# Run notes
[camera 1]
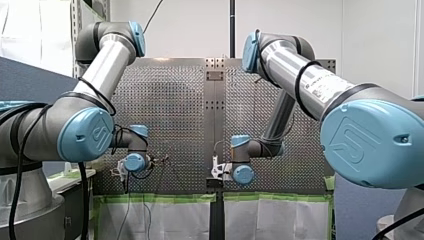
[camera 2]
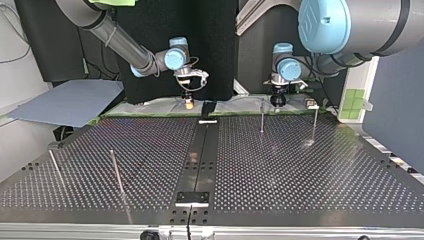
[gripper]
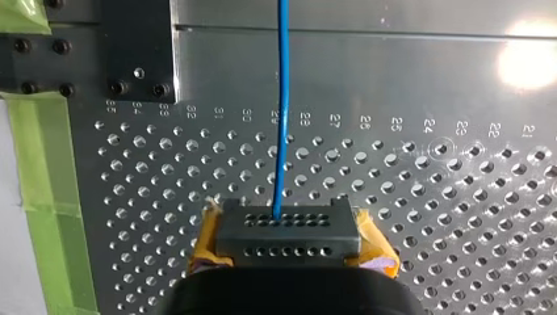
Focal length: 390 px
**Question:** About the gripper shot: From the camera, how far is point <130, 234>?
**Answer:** The camera is 31.7 cm from point <130, 234>.

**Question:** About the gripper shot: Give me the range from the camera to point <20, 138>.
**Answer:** About 30.3 cm from the camera.

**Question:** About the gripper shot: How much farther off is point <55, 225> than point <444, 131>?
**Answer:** By about 6.9 cm.

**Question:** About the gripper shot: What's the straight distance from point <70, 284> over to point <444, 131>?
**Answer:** Just about 32.5 cm.

